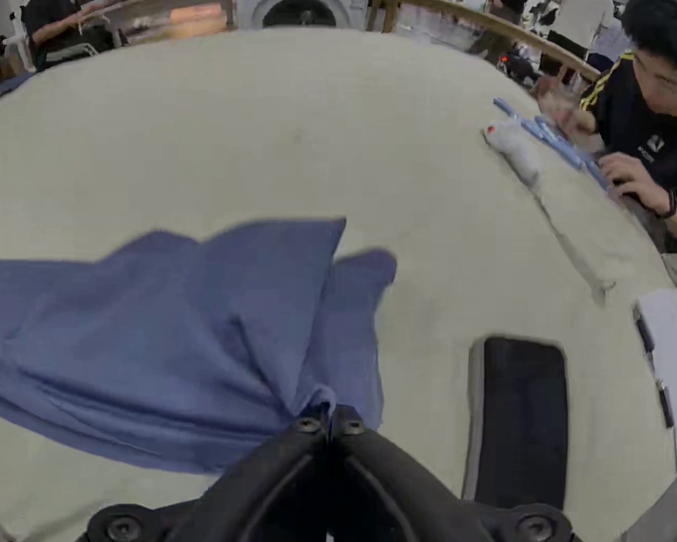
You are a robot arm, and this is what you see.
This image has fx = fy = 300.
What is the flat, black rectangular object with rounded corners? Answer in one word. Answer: Phone
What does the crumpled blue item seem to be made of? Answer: It seems to be made of soft woven cloth.
What depth would a depth sensor at the camera report for point (108, 402)? Tell me briefly. Answer: Looks like 0.128 metres.
Less than 0.3 metres from the camera: is that where the dark phone located at (522, 419) is? Reply YES or NO. Answer: YES
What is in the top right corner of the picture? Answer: It is a person with dark hair wearing a black shirt with yellow stripes on the shoulder.
